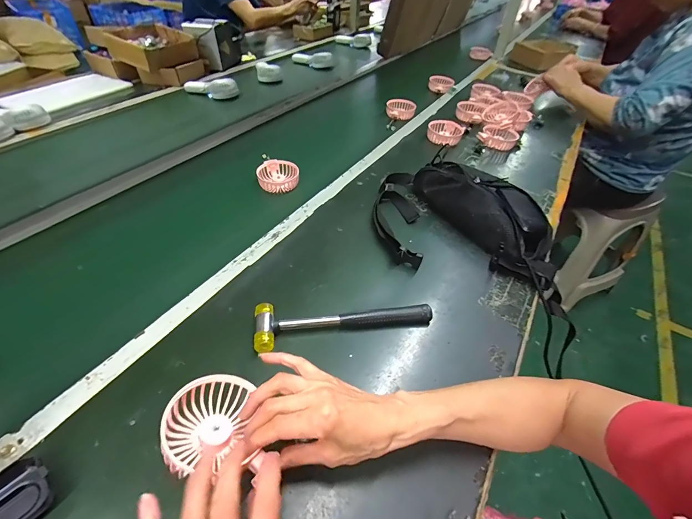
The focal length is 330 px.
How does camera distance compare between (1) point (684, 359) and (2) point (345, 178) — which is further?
(1) point (684, 359)

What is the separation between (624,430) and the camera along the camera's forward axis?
269 mm

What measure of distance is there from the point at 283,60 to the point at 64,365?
131.2 cm

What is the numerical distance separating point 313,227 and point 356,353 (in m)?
0.251

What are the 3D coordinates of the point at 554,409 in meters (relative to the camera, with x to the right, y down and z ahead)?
(0.209, 0.150, 0.327)

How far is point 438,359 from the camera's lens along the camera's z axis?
0.426 m

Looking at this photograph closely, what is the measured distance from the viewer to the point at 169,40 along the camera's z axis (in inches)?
45.53

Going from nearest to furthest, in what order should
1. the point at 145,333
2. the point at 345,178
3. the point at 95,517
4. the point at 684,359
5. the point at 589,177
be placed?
1. the point at 95,517
2. the point at 145,333
3. the point at 345,178
4. the point at 589,177
5. the point at 684,359

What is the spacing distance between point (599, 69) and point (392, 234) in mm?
1111

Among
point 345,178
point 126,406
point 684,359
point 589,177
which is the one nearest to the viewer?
point 126,406

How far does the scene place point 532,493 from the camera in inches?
35.71

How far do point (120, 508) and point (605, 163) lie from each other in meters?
1.354

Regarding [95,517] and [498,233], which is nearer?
[95,517]

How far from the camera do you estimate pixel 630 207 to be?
1104 mm

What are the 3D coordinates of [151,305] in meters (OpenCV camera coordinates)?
(-0.328, 0.077, 0.550)

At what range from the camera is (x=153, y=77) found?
3.534 feet

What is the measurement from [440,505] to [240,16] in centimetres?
185.5

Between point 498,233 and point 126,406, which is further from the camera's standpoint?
point 498,233

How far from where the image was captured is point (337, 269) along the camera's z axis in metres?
0.512

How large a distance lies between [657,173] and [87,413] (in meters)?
1.487

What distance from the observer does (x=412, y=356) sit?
1.390 ft

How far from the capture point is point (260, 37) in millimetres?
1699

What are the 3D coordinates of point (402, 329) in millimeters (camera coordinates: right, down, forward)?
(78, 97, 453)
